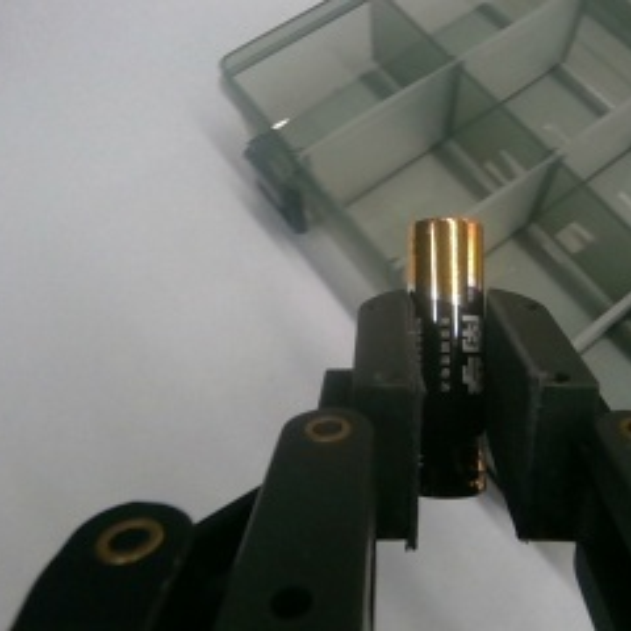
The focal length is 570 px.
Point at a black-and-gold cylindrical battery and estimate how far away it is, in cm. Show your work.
Position in the image: (445, 237)
Endpoints: (445, 219), (448, 495)
Size in pixels = sqrt((448 - 445)^2 + (495 - 219)^2) = 276 px
Actual size ≈ 5.1 cm
Depth = focal length * actual size / size in pixels = 570 * 5.1 / 276 = 10.5 cm
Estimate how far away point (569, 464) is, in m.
0.08
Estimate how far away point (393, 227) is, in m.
0.21
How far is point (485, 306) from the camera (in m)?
0.11
